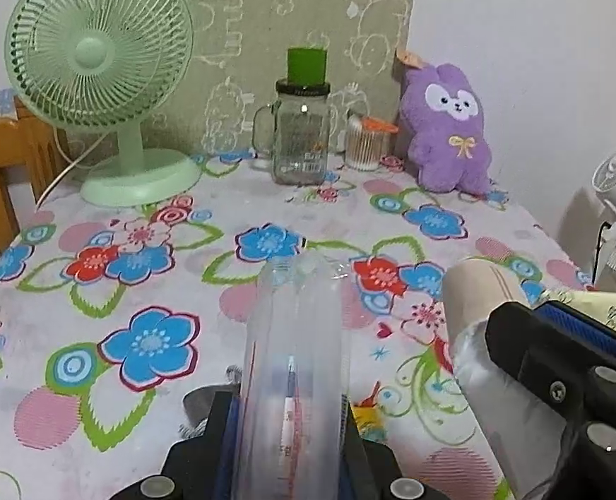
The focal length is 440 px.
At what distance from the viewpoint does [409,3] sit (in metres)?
0.61

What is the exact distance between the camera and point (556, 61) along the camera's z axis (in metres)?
0.68

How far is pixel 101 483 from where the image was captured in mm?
225

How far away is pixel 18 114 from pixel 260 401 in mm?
695

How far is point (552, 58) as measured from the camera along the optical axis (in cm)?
67.7

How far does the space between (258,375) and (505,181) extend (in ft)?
2.73

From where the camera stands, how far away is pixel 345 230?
1.673ft

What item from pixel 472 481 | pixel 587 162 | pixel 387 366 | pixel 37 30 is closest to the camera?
pixel 472 481

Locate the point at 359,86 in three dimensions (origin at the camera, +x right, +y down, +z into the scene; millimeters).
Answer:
(88, -272, 685)

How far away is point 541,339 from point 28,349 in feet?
1.22

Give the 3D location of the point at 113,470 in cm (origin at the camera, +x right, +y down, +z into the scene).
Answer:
(-12.5, 14.1, 23.4)

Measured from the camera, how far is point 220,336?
349 mm

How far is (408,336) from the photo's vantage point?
365mm

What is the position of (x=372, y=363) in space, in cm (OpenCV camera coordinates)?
(5.2, 8.9, 33.6)

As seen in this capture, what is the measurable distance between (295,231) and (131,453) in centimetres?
31.2

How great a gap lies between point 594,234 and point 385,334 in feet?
2.79

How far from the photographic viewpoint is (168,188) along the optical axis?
0.56 m

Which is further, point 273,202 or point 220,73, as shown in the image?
point 220,73

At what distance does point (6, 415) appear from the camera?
0.831 ft

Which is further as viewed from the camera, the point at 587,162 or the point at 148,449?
the point at 587,162

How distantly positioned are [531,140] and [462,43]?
248 mm

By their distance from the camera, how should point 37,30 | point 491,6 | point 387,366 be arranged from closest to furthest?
point 387,366 < point 37,30 < point 491,6

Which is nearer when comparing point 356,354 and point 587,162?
point 356,354
